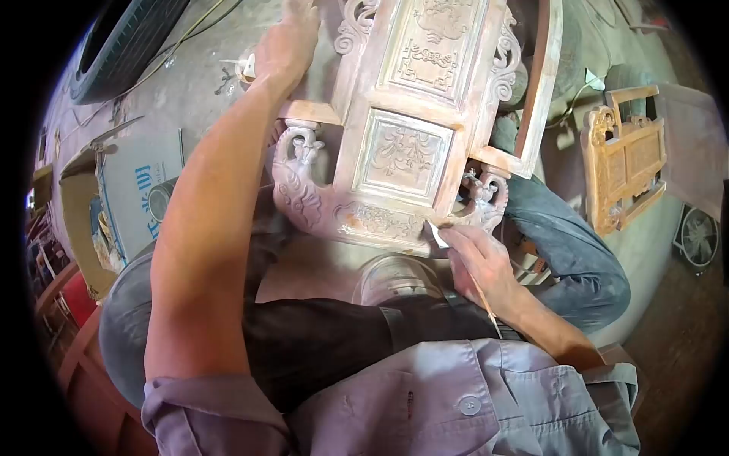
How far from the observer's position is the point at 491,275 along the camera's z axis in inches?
10.11

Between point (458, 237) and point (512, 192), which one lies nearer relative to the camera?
point (458, 237)

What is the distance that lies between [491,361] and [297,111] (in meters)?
0.373

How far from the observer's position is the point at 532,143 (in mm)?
297

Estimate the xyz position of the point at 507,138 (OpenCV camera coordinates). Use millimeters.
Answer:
(264, -200, 416)

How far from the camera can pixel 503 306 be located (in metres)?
0.273

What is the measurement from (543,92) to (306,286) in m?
0.705

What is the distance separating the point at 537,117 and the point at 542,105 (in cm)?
2.5

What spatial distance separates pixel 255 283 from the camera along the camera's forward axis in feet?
0.820

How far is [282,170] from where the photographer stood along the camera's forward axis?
0.296 meters

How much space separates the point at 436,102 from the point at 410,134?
6.1cm

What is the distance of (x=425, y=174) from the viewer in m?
0.317

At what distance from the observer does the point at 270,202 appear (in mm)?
321

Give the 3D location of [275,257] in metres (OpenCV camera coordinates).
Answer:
(-0.156, 0.036, 0.312)

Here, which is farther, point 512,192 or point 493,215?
point 512,192

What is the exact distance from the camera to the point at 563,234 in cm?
34.5

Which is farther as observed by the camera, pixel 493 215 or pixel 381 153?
pixel 493 215

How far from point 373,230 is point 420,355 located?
192 mm

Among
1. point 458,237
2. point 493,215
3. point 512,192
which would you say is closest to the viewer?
point 458,237

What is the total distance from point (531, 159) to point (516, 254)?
404 millimetres

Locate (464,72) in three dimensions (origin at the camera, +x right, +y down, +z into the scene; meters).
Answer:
(0.112, -0.222, 0.254)

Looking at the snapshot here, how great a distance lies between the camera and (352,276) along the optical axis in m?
0.598

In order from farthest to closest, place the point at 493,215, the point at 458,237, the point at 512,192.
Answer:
the point at 512,192, the point at 493,215, the point at 458,237
